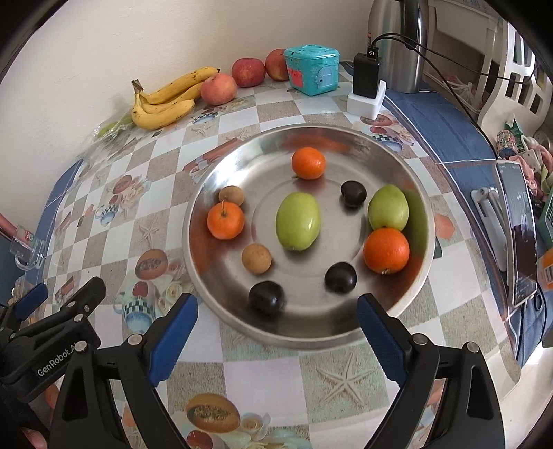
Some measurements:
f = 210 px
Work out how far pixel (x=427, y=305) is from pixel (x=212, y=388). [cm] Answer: From pixel (x=427, y=305) to pixel (x=212, y=388) it is 20.4 cm.
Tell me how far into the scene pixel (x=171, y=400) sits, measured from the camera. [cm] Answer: Pixel (x=171, y=400) appears at a camera distance of 14.2 cm.
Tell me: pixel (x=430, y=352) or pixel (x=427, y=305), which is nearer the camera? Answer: Of pixel (x=430, y=352) and pixel (x=427, y=305), the shallower in depth is pixel (x=430, y=352).
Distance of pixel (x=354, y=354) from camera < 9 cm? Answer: Nope
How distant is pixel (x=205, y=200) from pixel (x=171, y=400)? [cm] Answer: The real-world distance between pixel (x=171, y=400) and pixel (x=205, y=200) is approximately 21.0 cm.
